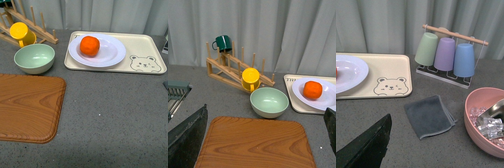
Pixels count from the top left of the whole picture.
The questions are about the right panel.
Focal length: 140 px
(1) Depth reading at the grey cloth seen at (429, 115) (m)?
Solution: Relative to the camera, the grey cloth seen at (429, 115) sits at a depth of 0.419 meters.
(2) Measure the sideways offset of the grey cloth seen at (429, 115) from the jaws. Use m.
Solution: Measured sideways from the fingers, the position of the grey cloth seen at (429, 115) is 0.024 meters left.
